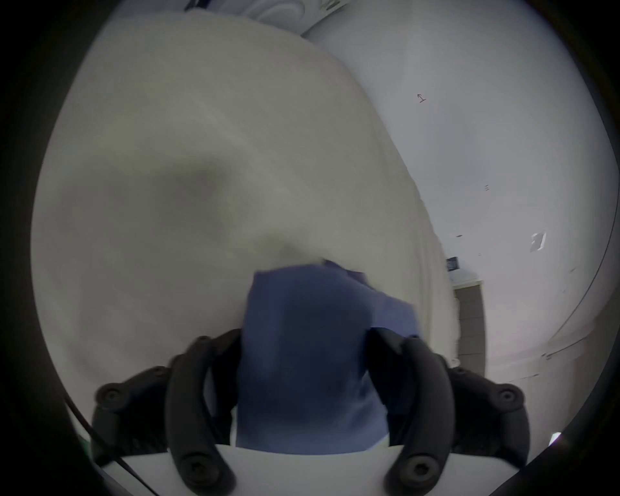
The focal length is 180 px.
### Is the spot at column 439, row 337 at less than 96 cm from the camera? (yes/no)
Yes.

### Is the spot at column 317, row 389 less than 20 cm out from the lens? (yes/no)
Yes.

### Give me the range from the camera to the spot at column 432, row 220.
109.0 cm.

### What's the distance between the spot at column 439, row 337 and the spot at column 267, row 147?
84.3 cm.

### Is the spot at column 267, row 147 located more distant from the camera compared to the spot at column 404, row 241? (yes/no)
No.

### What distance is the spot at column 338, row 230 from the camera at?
18.3 cm.

